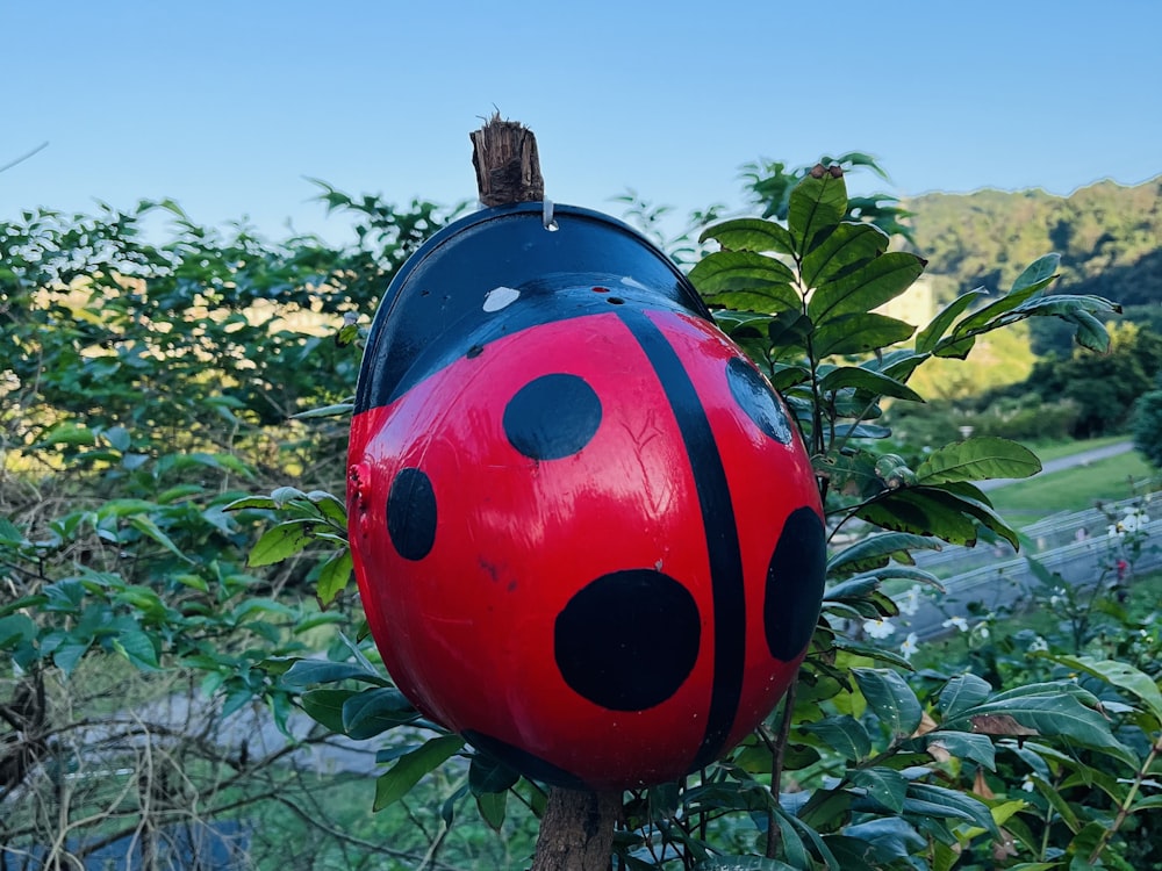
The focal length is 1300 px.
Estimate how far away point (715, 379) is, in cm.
57.5
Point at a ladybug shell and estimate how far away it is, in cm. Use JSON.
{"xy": [581, 524], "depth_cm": 53.8}
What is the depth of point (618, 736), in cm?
55.3
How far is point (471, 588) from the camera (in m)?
0.550
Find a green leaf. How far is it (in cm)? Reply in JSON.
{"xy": [1044, 717], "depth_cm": 70.7}
